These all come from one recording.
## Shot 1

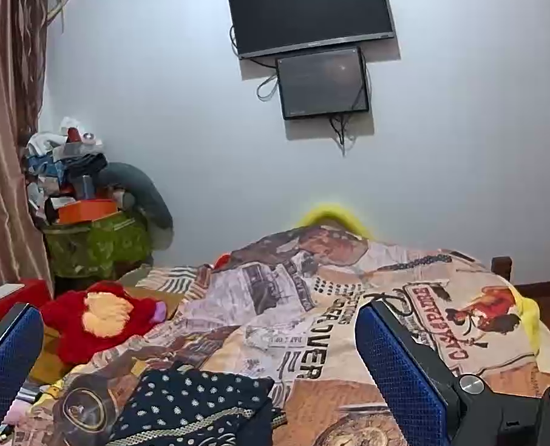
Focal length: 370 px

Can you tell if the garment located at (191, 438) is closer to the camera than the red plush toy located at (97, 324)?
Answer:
yes
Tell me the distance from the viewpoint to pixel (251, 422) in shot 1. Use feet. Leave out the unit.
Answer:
1.5
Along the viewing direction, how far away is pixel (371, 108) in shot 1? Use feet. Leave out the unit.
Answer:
5.3
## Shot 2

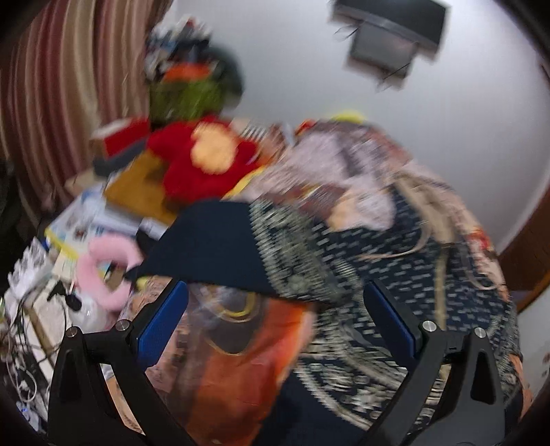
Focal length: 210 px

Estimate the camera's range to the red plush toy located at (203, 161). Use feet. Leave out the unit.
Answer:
1.4
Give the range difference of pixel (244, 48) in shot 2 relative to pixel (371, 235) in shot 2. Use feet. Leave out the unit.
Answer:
2.5
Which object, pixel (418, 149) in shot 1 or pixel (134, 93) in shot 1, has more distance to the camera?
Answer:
pixel (134, 93) in shot 1
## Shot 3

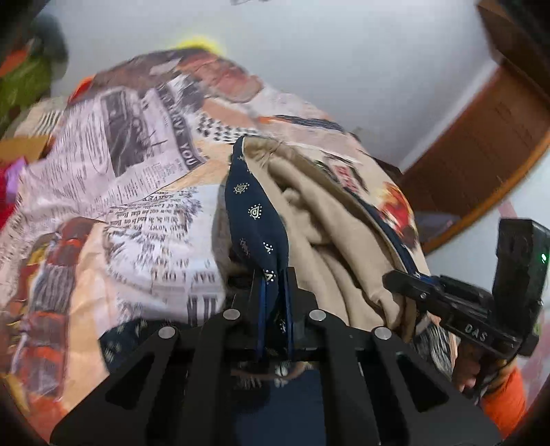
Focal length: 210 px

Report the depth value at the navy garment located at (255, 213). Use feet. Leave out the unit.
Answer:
0.5
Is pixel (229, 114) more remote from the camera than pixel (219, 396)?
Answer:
yes
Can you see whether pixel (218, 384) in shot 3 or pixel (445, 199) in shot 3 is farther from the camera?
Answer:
pixel (445, 199) in shot 3
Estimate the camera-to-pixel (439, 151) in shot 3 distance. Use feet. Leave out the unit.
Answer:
5.0
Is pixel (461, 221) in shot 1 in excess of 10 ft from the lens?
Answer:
no
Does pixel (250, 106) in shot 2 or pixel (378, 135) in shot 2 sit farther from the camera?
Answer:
pixel (250, 106) in shot 2
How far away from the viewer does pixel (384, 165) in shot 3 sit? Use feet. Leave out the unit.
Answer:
6.5
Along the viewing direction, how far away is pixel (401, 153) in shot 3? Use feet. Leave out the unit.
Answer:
6.1
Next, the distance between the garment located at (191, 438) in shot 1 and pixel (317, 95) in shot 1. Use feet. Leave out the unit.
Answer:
4.9
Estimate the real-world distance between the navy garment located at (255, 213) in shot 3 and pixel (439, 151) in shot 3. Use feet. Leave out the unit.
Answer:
7.3
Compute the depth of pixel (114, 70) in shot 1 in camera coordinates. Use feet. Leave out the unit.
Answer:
6.2
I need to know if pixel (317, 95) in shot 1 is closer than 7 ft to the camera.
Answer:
yes
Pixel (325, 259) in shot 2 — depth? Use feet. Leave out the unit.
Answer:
1.1
